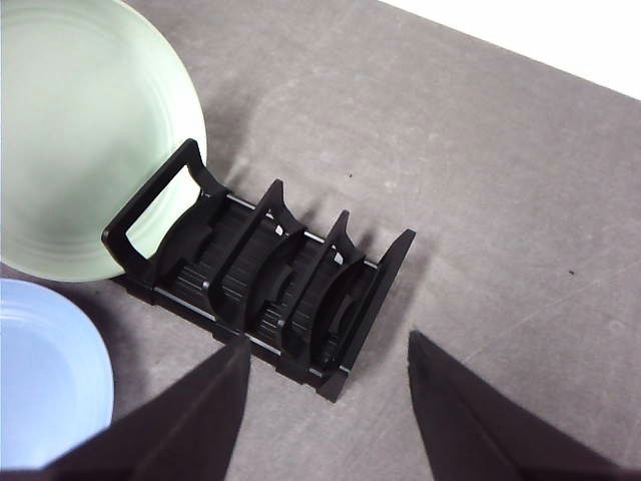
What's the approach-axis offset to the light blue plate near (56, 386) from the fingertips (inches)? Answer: ~5.9 in
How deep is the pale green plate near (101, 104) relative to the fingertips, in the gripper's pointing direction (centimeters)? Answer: ~24.6 cm
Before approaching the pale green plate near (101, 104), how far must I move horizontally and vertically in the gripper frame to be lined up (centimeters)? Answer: left: 16.8 cm; up: 4.3 cm
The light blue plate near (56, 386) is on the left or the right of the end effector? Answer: left
